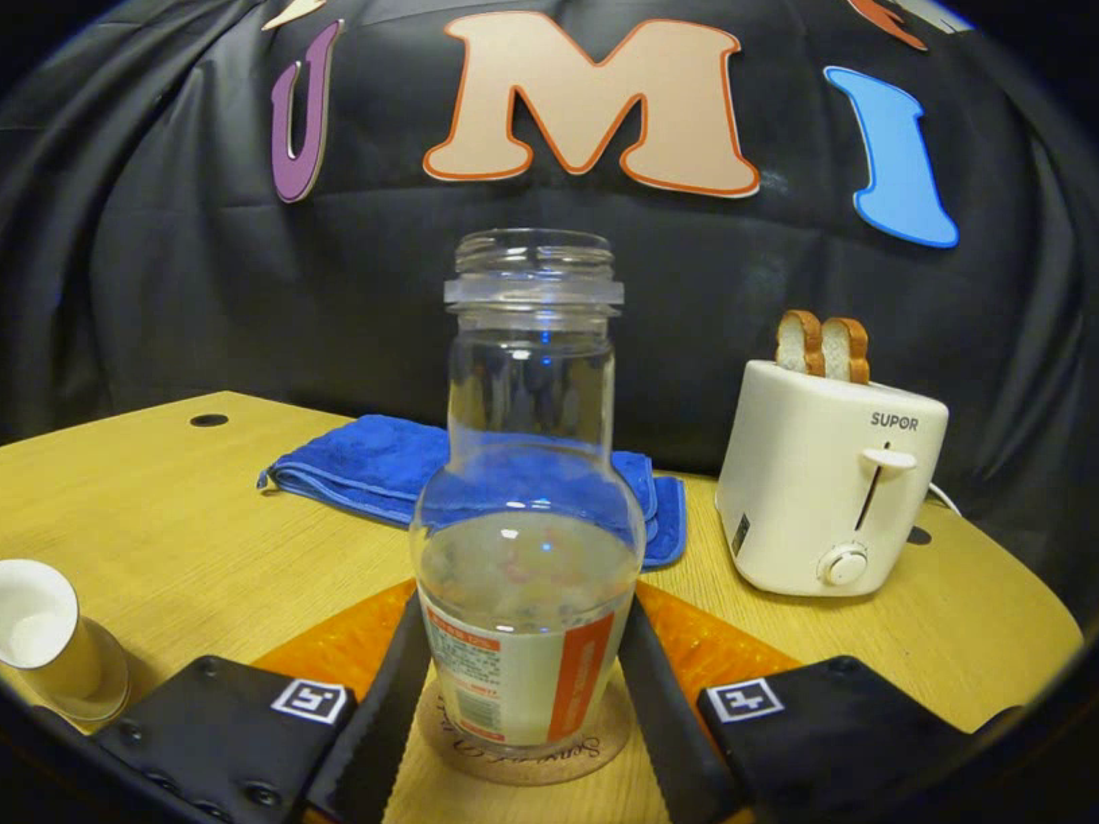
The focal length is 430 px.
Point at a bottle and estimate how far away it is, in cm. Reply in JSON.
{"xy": [525, 529], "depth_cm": 8.7}
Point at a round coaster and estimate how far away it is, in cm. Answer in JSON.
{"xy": [616, 722], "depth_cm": 13.5}
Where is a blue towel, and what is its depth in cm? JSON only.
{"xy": [364, 466], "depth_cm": 36.5}
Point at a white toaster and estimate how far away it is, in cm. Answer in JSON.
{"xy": [837, 442], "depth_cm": 20.2}
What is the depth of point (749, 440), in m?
0.311
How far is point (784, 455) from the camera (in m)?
0.230
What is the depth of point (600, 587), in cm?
8.7
